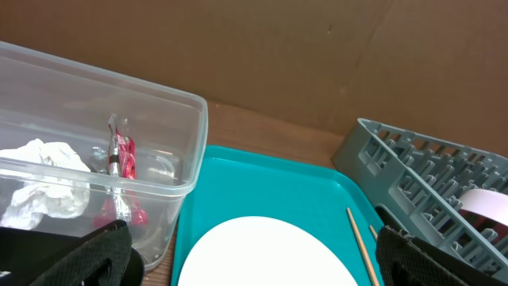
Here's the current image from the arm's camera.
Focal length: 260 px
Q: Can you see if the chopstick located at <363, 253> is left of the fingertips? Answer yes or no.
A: no
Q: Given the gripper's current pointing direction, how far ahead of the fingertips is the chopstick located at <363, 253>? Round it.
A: For the fingertips to be even with the chopstick located at <363, 253>, the arm must advance 17 cm.
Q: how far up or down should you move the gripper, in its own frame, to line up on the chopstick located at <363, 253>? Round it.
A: The gripper's vertical error to the chopstick located at <363, 253>, expressed in its own frame, is 21 cm down.
